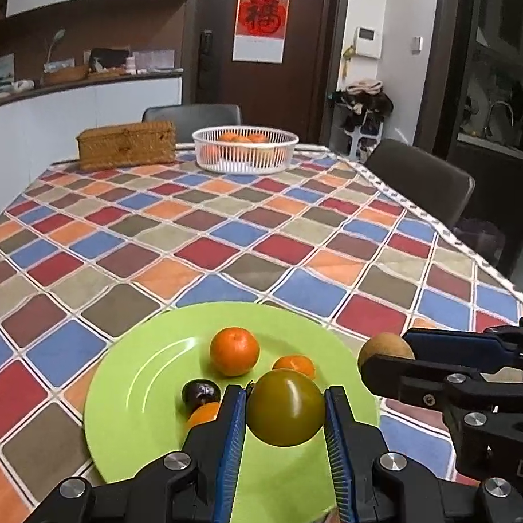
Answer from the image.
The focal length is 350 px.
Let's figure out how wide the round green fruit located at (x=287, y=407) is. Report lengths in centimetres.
2.6 cm
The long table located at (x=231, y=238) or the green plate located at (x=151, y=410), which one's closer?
The green plate
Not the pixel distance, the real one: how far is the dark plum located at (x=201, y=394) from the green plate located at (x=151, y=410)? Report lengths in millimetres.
45 mm
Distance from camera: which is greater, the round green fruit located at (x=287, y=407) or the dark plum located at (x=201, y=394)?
The dark plum
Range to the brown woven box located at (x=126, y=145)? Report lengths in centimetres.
74.2 cm
